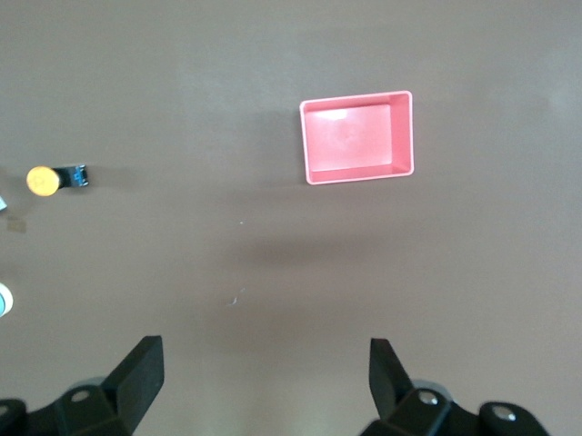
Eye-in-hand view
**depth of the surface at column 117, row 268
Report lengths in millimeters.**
567 mm

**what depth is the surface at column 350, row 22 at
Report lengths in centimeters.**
49.1 cm

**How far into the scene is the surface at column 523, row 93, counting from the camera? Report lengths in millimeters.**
518 mm

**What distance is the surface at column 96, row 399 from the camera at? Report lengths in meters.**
0.106 m

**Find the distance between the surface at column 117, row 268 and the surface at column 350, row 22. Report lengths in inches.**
20.3 in

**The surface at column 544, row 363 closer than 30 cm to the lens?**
No

